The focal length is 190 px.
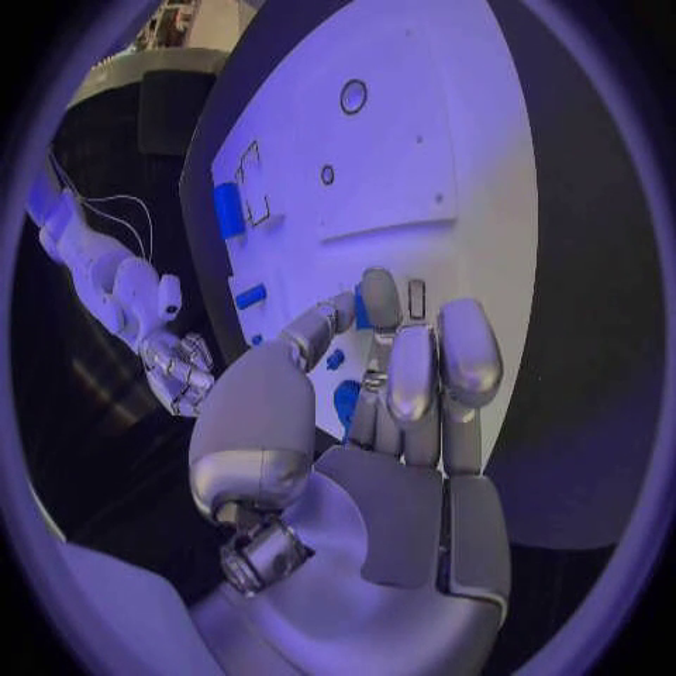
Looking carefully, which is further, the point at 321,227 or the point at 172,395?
the point at 172,395

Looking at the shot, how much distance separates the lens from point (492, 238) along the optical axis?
87 millimetres

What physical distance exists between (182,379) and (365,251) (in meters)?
0.256

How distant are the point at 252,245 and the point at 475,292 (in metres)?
0.249

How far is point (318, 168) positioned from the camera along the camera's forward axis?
131 mm

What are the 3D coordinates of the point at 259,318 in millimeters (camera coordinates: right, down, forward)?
(-112, -24, 258)

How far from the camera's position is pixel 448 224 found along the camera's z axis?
100 millimetres

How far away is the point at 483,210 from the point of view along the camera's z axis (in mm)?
84

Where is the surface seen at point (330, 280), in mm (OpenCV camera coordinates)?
(-8, -43, 170)

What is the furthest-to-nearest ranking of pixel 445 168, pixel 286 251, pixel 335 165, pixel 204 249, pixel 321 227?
pixel 204 249
pixel 286 251
pixel 321 227
pixel 335 165
pixel 445 168

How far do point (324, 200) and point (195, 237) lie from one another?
0.447 meters

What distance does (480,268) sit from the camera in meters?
0.097

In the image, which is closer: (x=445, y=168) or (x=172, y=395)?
(x=445, y=168)

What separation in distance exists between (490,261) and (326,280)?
13.4 cm

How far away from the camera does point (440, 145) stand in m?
0.081

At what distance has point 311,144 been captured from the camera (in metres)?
0.126

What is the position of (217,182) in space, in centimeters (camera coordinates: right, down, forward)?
(-19.8, -20.7, 23.3)

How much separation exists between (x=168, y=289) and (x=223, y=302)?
6.17 inches

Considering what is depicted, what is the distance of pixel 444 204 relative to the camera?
94 millimetres

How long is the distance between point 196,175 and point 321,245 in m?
0.398

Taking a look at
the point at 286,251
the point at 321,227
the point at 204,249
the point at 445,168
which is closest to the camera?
the point at 445,168

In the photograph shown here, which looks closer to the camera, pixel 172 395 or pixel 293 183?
pixel 293 183

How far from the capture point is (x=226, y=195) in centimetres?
19.2
